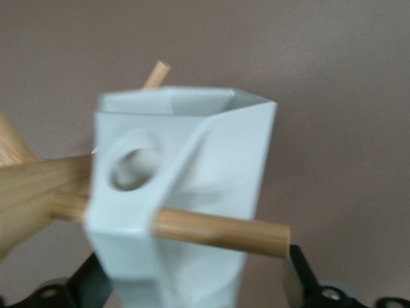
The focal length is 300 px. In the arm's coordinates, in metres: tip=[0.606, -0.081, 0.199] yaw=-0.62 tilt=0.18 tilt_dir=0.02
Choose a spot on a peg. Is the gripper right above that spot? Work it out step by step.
Peg: pixel (224, 228)
Going straight down, the gripper lands at: (199, 264)
Offset right in the picture ≈ 0.002 m
Offset up in the picture ≈ 0.037 m
Picture right, in the arm's axes = (cos(yaw), sin(yaw)) = (cos(-0.62), sin(-0.62)) = (0.814, -0.581)
Picture up, in the arm's axes = (-sin(yaw), cos(yaw)) = (0.581, 0.814)
Move = offset right · picture right + offset up · picture up = 0.002 · (0.814, -0.581) + 0.037 · (0.581, 0.814) = (0.023, 0.029) m
New position = tip + move = (0.606, -0.081) + (0.023, 0.029) = (0.629, -0.052) m
Length of the move = √(0.023² + 0.029²) = 0.037 m
Lined up (within 0.02 m)? 0.037 ≥ 0.02, so no
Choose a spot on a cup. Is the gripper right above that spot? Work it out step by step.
Cup: pixel (216, 154)
Going straight down, the gripper lands at: (199, 264)
Offset right in the picture ≈ 0.004 m
Offset up in the picture ≈ 0.060 m
Picture right, in the arm's axes = (cos(yaw), sin(yaw)) = (cos(-0.62), sin(-0.62)) = (0.814, -0.581)
Picture up, in the arm's axes = (-sin(yaw), cos(yaw)) = (0.581, 0.814)
Move = offset right · picture right + offset up · picture up = 0.004 · (0.814, -0.581) + 0.060 · (0.581, 0.814) = (0.038, 0.047) m
New position = tip + move = (0.606, -0.081) + (0.038, 0.047) = (0.644, -0.034) m
Length of the move = √(0.038² + 0.047²) = 0.060 m
Lined up (within 0.02 m)? 0.060 ≥ 0.02, so no
